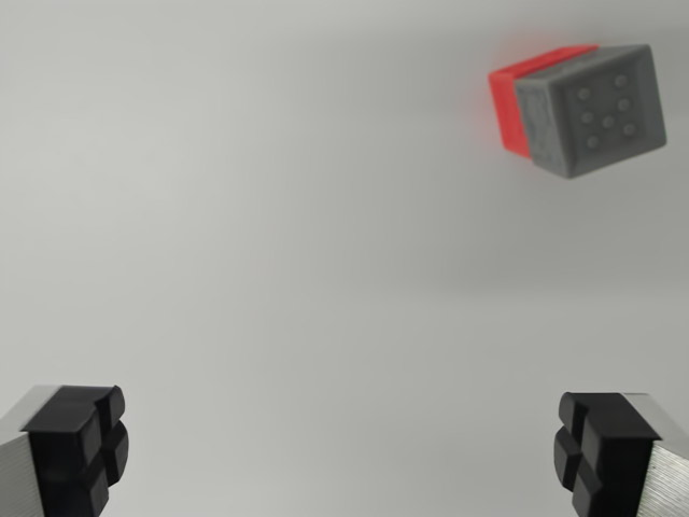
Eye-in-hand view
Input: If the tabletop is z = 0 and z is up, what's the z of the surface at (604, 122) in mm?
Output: Relative to the tabletop, the height of the surface at (604, 122) is 103 millimetres.
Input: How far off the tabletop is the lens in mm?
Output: The lens's height over the tabletop is 397 millimetres.
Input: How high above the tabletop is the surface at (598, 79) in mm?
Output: Measured up from the tabletop, the surface at (598, 79) is at 103 millimetres.
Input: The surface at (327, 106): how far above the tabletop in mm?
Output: The surface at (327, 106) is 0 millimetres above the tabletop.
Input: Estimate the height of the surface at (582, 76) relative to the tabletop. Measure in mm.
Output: The surface at (582, 76) is 103 millimetres above the tabletop.
